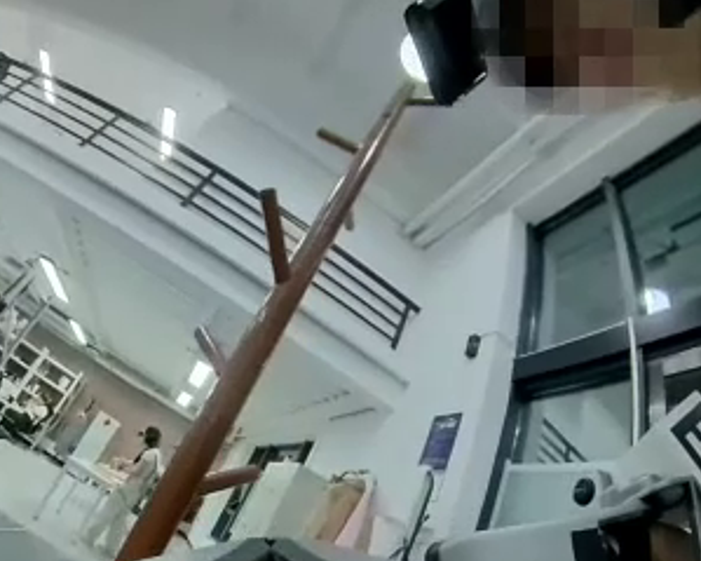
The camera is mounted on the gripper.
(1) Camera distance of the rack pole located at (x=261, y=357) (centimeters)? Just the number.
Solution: 31.7
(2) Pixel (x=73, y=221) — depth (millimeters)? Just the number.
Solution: 2913
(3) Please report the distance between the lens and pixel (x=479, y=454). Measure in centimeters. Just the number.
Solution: 217.0
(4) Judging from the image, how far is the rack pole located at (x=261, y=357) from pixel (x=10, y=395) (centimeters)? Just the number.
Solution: 565.6
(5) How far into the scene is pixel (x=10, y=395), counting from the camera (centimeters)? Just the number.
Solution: 332.1
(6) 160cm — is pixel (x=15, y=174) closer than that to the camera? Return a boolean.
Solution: False
